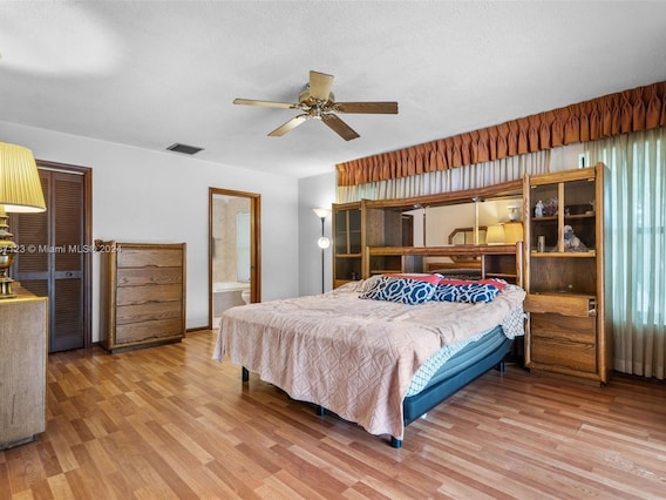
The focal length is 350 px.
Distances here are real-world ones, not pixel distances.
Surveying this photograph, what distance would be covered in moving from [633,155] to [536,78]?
3.87 feet

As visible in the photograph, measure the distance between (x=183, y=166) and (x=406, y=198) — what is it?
301 centimetres

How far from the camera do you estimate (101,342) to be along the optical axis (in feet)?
13.9

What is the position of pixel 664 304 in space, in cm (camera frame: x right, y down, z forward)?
(271, 44, 278)

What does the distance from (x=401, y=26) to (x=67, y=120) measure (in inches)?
133

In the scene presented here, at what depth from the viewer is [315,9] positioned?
191 centimetres

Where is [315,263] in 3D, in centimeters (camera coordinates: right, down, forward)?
(-27, 22, 585)

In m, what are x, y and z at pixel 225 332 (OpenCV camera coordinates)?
(-0.87, 0.68, 2.93)

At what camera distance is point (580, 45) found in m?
2.18

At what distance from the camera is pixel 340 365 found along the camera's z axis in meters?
2.05

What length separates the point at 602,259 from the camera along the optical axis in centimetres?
274

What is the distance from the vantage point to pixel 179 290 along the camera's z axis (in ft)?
14.5

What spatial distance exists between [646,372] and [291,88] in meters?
3.76

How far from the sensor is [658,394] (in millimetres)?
2548

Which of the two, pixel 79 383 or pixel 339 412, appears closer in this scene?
pixel 339 412

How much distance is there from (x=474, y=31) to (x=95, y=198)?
4231 millimetres

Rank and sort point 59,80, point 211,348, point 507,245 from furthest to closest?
point 211,348
point 507,245
point 59,80

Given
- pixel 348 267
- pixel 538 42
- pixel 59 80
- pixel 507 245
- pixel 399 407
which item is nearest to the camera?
pixel 399 407

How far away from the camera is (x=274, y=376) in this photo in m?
2.46

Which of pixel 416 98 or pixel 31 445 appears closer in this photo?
pixel 31 445

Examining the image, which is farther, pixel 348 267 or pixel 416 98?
pixel 348 267

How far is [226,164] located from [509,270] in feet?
13.3

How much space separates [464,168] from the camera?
13.0ft
